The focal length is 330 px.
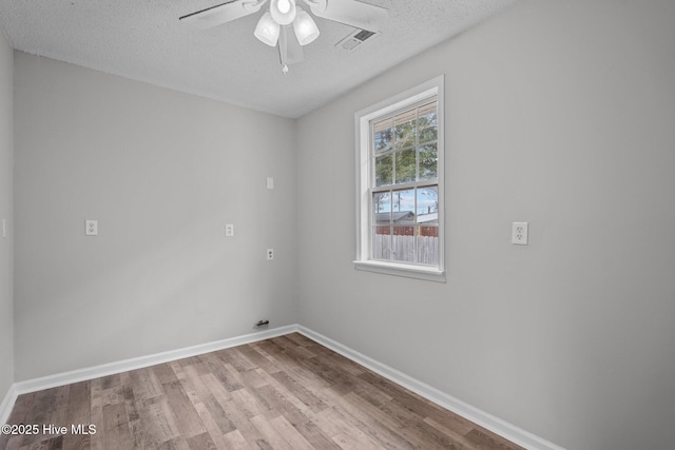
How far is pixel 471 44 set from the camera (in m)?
2.06

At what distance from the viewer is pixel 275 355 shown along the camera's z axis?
3066 mm

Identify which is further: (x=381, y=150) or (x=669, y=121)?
(x=381, y=150)

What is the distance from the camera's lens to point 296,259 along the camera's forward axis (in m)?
3.84

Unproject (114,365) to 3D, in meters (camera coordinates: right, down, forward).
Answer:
(-1.84, 1.16, 2.69)

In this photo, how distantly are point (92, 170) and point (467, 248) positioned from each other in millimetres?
2920

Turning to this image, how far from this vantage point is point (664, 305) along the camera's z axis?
137 centimetres

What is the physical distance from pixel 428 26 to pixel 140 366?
135 inches

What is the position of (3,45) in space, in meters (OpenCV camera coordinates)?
(-2.17, -1.17, 2.12)

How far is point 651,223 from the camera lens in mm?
1403

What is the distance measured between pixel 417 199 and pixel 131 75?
8.51ft

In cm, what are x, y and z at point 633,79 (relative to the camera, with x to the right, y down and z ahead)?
(132, -65, 145)

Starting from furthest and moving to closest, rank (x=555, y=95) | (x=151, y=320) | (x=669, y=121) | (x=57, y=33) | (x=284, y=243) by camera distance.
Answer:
(x=284, y=243)
(x=151, y=320)
(x=57, y=33)
(x=555, y=95)
(x=669, y=121)

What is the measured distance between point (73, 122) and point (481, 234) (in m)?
3.13

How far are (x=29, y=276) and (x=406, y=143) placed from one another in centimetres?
301

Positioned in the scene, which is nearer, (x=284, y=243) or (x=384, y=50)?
(x=384, y=50)

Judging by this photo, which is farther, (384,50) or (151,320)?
(151,320)

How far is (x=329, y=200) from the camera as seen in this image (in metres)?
3.33

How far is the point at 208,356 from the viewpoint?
305 centimetres

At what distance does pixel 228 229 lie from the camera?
3.33m

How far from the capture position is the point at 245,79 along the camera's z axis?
282 cm

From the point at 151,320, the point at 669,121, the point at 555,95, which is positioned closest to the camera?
the point at 669,121

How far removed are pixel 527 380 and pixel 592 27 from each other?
1838 millimetres
